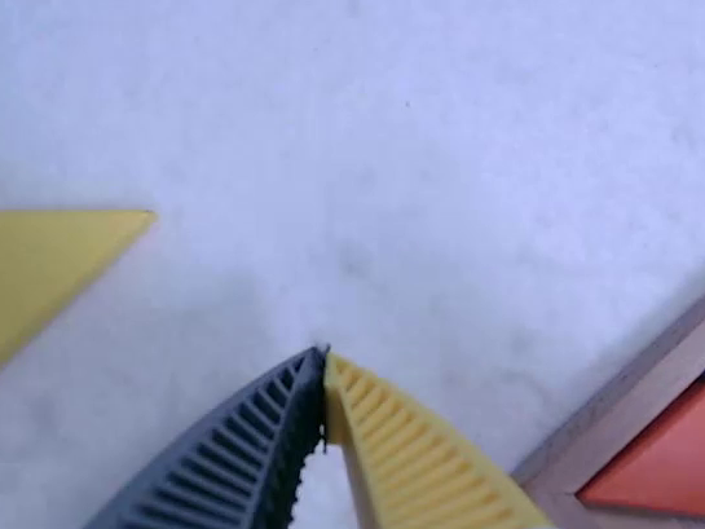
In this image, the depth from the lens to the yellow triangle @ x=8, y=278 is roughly 13 centimetres.
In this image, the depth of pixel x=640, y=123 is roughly 17 centimetres.
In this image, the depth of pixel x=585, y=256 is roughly 16 centimetres.
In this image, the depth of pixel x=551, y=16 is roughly 17 centimetres.
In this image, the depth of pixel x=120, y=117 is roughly 15 centimetres.
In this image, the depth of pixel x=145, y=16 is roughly 16 centimetres.
